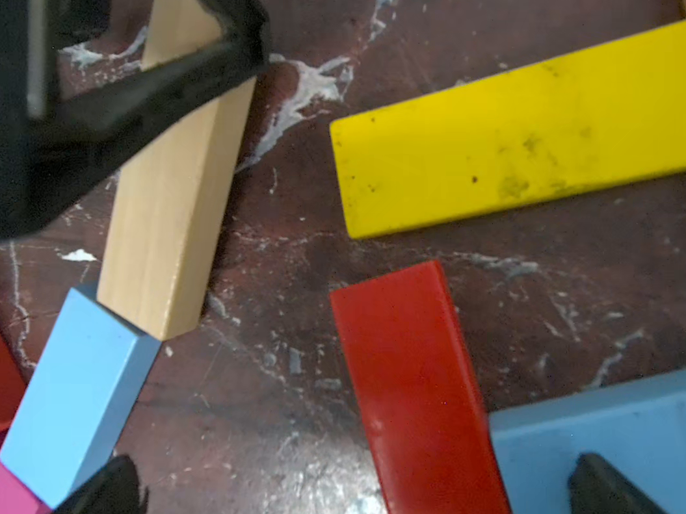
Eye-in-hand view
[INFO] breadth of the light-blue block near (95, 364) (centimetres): 3.2
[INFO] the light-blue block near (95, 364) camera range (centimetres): 13.4
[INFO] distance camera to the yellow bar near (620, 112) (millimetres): 99
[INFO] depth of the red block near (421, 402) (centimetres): 10.8
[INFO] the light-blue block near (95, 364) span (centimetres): 6.1
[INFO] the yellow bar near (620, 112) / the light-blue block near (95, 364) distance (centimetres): 15.6
